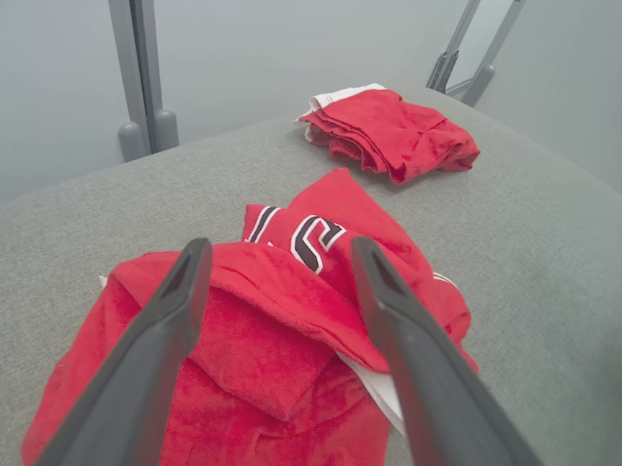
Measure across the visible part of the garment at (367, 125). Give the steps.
True span ≈ 19.3 cm
Edge pixels: (310, 101), (467, 169)
Span in pixels = √((467 − 310)² + (169 − 101)²) = 171 px
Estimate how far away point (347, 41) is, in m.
0.819
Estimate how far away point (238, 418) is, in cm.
16.2
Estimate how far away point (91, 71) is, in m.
0.510
